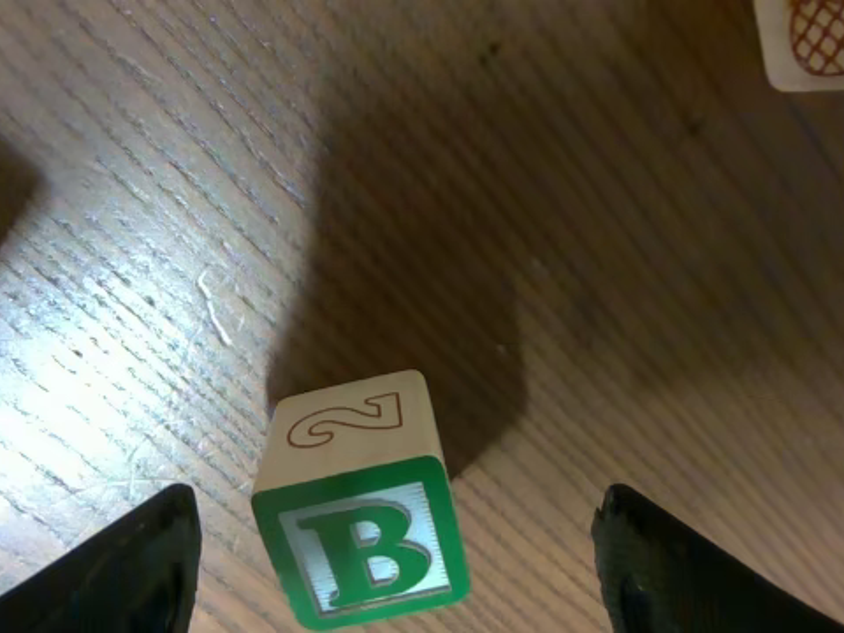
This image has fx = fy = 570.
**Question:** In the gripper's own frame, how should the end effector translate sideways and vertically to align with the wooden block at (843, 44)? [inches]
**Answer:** right: 2.6 in, up: 2.8 in

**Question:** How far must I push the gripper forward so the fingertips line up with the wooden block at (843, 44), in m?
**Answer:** 0.020 m

